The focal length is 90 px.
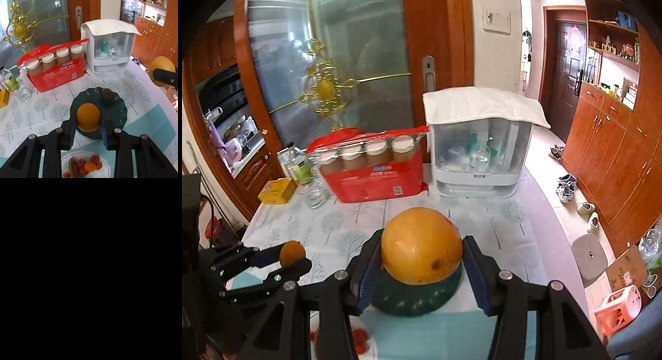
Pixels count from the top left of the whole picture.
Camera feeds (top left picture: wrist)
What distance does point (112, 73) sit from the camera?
0.540 m

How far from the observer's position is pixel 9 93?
446 mm

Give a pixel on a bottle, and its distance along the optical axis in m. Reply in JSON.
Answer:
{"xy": [9, 80], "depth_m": 0.377}

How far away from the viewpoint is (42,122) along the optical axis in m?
0.348

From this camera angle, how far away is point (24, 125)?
1.080 feet

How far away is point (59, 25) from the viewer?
1.369 ft

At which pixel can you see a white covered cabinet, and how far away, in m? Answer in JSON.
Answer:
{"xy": [109, 49], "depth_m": 0.435}

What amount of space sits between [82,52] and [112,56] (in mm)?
162

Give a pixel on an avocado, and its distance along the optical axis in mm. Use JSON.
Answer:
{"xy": [108, 95], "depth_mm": 372}

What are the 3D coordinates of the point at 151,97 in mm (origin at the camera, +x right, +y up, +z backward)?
(354, -48, -424)

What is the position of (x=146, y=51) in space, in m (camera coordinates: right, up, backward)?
(1.263, 0.817, -1.583)

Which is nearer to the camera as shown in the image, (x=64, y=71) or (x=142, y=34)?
(x=64, y=71)

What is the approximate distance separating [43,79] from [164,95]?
0.699m

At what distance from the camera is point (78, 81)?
499mm

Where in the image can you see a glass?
[24, 94]

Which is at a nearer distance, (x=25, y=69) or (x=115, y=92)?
(x=25, y=69)

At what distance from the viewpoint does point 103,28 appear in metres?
0.330

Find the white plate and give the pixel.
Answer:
(106, 169)

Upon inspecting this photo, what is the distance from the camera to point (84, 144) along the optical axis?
0.982ft

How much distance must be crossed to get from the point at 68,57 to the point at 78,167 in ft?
1.437

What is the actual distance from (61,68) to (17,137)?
406 millimetres

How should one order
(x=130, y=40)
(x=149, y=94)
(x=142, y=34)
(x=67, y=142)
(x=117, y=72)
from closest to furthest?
(x=67, y=142)
(x=130, y=40)
(x=149, y=94)
(x=117, y=72)
(x=142, y=34)

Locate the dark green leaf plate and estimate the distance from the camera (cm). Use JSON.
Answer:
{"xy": [118, 112], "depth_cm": 36.8}
